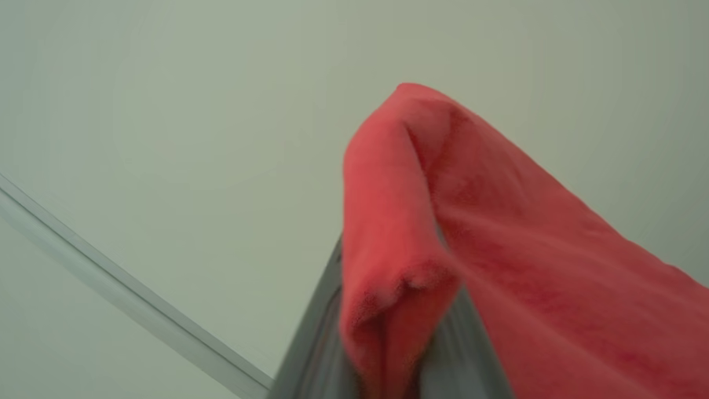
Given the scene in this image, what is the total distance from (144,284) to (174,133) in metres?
0.258

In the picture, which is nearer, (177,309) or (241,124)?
(241,124)

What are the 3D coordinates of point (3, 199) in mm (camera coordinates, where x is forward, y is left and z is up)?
(649, 573, 1)

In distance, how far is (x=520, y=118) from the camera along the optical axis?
0.476 meters

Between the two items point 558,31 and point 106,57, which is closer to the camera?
point 558,31

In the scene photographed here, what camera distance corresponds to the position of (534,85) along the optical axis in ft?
1.513

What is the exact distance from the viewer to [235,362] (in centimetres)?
65.7

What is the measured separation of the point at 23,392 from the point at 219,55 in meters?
0.694

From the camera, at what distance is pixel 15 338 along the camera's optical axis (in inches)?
27.25

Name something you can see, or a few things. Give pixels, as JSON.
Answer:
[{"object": "soft red cloth garment", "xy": [580, 296]}]

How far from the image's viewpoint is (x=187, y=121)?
21.89 inches

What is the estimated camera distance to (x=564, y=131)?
471mm

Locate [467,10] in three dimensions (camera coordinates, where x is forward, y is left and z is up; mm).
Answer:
(452, -139, 232)

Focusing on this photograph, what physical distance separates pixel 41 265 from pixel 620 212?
2.921ft

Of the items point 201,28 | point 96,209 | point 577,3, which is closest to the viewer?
point 577,3

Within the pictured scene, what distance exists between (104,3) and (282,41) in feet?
0.861

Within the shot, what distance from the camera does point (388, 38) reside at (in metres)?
0.479

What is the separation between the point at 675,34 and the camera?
415mm
